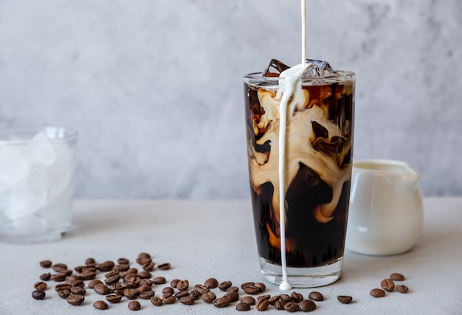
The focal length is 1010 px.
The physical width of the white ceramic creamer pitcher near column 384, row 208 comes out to 2.2 inches.
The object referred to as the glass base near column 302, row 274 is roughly 2.2 inches long.
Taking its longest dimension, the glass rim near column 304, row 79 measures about 3.0 inches.
